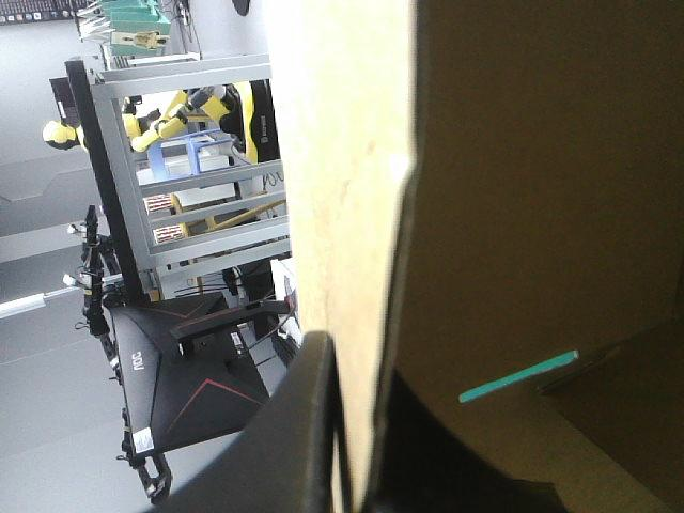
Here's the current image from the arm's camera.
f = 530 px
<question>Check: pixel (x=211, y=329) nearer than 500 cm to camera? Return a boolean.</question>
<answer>True</answer>
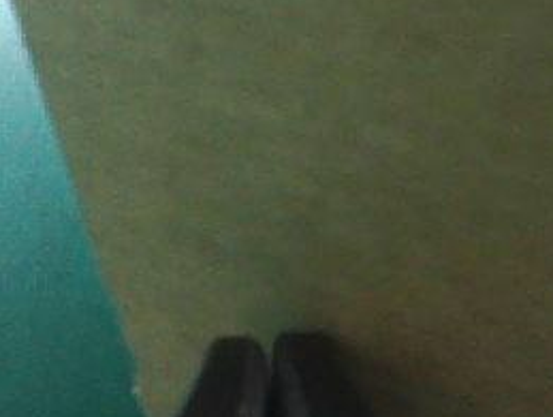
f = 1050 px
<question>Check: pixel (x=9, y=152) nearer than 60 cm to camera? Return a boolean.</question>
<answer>True</answer>
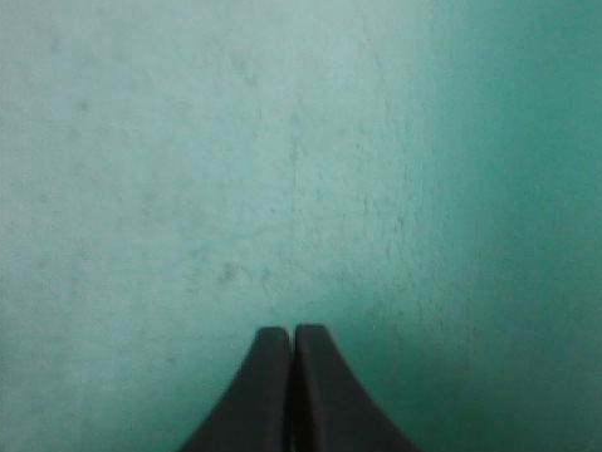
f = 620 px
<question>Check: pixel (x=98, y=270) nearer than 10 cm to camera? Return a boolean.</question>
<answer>False</answer>
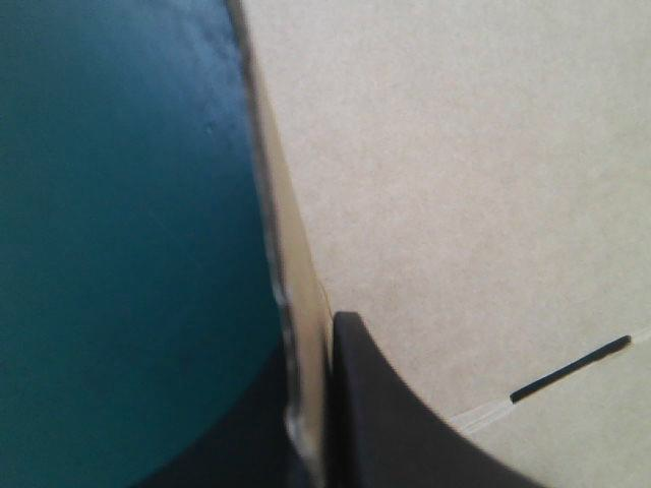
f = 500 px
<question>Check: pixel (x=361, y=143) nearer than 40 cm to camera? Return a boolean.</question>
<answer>True</answer>
